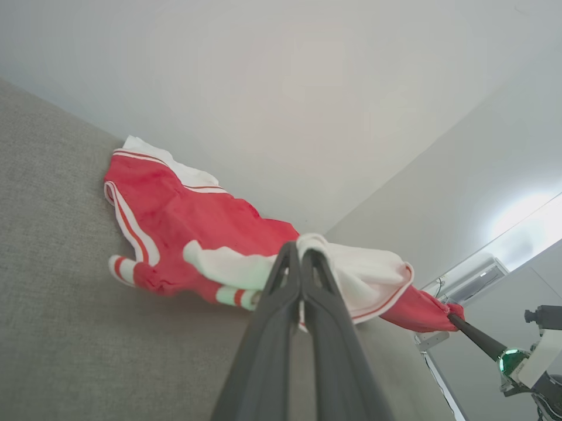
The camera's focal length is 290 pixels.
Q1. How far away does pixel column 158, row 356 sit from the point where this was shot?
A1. 21.2 centimeters

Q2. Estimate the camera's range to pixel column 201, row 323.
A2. 25.3 centimeters

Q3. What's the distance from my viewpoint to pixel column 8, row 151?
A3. 24.0 centimeters

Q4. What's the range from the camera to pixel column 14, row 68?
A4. 37.9 centimeters

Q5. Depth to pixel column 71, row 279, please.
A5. 20.6 centimeters

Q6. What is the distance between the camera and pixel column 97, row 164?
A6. 29.8 centimeters

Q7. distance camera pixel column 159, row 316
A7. 23.2 centimeters

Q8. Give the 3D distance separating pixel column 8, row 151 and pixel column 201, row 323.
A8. 21.2 centimeters

